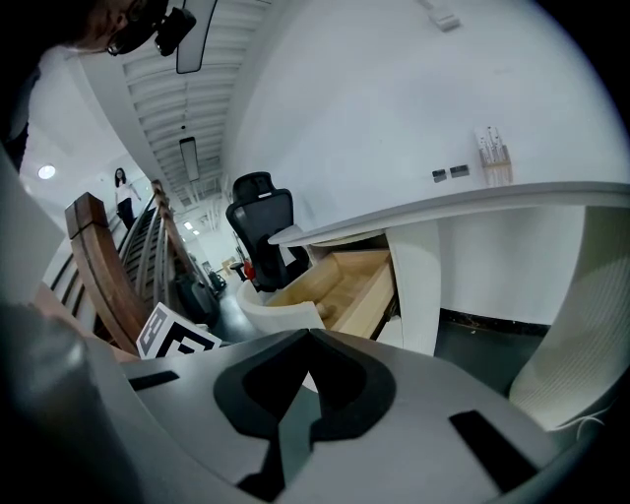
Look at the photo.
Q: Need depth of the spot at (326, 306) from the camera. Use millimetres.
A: 403 mm
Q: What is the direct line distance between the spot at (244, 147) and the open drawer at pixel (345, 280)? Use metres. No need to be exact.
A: 1.85 m
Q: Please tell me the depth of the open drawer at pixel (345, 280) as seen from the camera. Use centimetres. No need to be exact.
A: 47 cm
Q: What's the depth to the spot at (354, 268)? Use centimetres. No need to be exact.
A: 42 cm
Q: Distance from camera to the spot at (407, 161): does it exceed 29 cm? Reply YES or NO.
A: YES
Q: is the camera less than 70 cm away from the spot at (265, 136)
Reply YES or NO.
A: NO
